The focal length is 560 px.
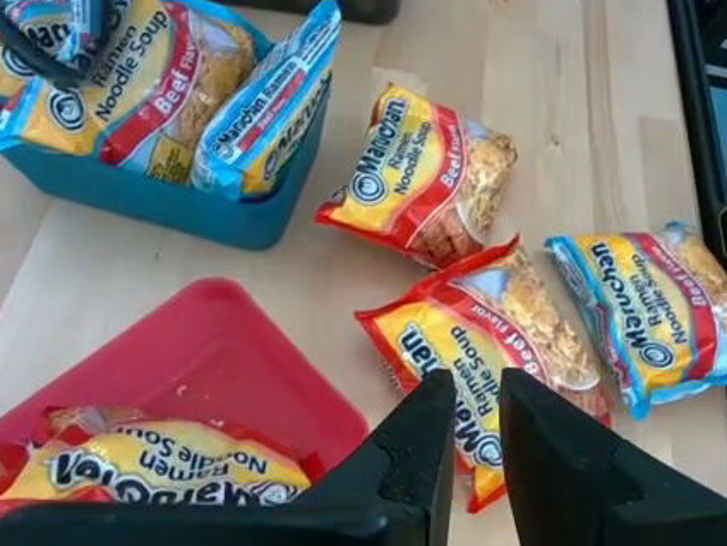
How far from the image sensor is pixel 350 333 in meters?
0.36

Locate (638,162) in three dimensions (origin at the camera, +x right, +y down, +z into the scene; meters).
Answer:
(0.233, -0.094, 0.451)

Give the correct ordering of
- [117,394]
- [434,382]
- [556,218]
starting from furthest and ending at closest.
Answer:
[556,218]
[117,394]
[434,382]

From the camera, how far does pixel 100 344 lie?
34.4cm

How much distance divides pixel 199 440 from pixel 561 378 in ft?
0.64

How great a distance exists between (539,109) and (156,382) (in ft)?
1.20

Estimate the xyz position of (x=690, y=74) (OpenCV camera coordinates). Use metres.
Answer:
(0.313, -0.190, 0.506)

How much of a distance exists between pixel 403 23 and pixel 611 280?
11.85 inches

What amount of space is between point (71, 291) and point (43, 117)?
0.344 feet

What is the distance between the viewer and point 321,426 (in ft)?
1.05

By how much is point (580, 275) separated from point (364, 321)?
154 millimetres

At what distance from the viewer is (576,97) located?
0.48 m

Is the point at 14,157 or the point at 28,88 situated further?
the point at 14,157

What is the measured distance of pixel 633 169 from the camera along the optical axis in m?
0.45

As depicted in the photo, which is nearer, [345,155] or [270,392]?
[270,392]

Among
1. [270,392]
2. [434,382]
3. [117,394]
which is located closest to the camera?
[434,382]

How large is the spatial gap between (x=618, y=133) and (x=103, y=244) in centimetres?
41.0

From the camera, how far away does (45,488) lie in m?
0.19

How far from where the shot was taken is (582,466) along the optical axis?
0.209 ft

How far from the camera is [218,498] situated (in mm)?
211

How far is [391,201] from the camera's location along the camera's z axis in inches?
13.79

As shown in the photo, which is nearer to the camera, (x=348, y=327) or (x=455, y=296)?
(x=455, y=296)

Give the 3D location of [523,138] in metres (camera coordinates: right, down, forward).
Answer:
(0.133, -0.111, 0.451)
